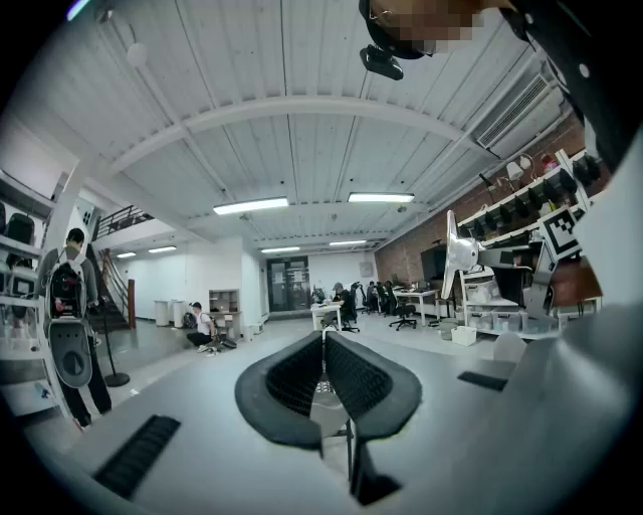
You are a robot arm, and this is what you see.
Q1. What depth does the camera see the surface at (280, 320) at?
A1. ~17.5 ft

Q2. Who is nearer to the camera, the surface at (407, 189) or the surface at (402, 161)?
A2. the surface at (402, 161)

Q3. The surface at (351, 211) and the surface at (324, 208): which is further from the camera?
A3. the surface at (351, 211)

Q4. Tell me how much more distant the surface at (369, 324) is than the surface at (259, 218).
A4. ~2.3 ft

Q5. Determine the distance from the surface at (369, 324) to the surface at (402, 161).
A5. ~12.6 ft

